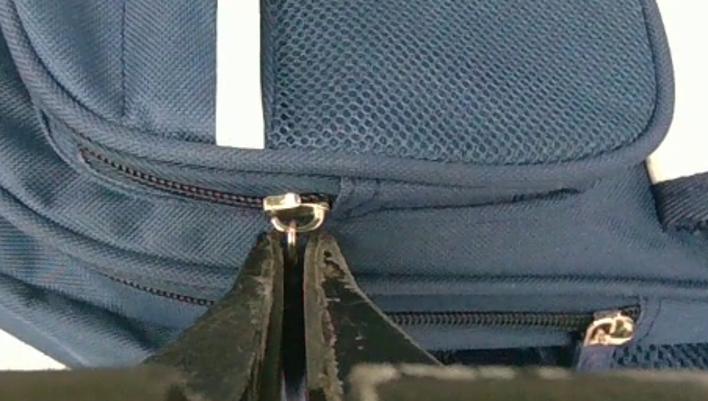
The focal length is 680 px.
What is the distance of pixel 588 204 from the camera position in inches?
6.55

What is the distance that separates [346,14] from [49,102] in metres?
0.062

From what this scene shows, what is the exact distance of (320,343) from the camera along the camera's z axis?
0.296ft

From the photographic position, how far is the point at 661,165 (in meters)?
0.177

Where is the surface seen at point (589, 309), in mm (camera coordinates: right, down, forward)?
(58, 27, 174)

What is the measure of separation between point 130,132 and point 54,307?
0.052 meters

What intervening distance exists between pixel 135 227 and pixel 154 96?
0.029 m

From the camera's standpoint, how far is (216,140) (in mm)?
126

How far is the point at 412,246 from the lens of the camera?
0.504ft

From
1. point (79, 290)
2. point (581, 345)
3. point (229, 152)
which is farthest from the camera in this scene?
point (581, 345)

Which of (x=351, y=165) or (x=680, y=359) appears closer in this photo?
(x=351, y=165)

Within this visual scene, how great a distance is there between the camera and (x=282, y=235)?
13.6 cm

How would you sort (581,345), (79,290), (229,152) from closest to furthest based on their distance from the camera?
(229,152)
(79,290)
(581,345)

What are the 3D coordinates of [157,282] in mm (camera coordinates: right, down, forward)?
(-42, 18, 143)

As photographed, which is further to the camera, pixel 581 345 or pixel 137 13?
pixel 581 345

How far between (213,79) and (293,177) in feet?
0.082

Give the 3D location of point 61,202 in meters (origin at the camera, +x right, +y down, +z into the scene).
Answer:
(-0.061, 0.000, 0.136)

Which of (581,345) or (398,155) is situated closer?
(398,155)

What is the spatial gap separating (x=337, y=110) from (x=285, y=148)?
0.013 meters

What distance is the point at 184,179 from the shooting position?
0.130m

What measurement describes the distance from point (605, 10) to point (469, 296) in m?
0.073

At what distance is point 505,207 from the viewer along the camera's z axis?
0.512ft

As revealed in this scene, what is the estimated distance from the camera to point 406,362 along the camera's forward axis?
0.082 m
